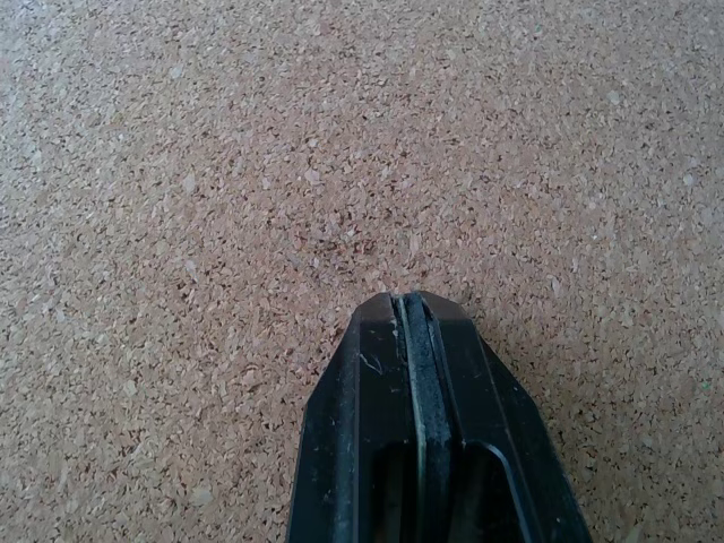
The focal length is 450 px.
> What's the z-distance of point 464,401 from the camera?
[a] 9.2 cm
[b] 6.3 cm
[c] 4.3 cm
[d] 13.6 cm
b
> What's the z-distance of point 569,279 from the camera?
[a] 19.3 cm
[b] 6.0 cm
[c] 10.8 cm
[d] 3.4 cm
c
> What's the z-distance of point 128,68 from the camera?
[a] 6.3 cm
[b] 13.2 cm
b
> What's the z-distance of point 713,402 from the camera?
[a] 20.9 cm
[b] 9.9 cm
b
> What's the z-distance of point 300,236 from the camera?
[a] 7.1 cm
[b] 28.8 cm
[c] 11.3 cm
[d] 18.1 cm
c
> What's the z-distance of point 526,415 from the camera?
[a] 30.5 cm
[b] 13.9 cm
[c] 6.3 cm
c
